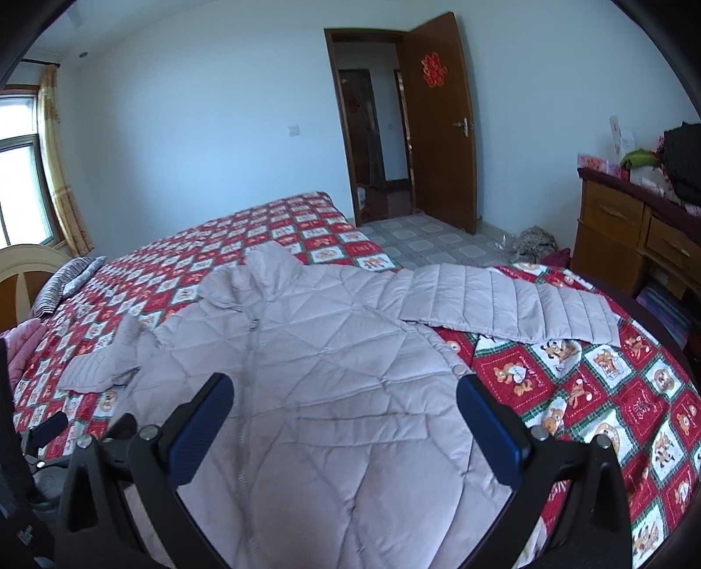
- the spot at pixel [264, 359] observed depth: 30.6cm
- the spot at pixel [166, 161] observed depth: 170.3cm
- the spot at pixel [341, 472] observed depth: 18.1cm
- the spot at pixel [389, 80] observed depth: 312.1cm
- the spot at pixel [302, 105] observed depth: 188.0cm
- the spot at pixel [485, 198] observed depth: 185.0cm
